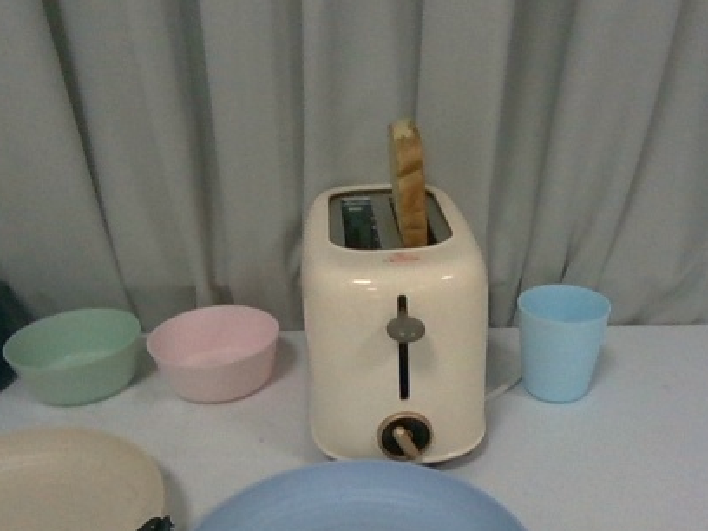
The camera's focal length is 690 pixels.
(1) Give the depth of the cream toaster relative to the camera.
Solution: Looks like 45 cm.
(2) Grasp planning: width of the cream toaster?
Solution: 12 cm or so.
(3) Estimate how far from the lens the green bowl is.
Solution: The depth is 60 cm.
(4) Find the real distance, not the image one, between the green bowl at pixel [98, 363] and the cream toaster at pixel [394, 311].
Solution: 30 cm or so.
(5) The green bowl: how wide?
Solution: roughly 11 cm
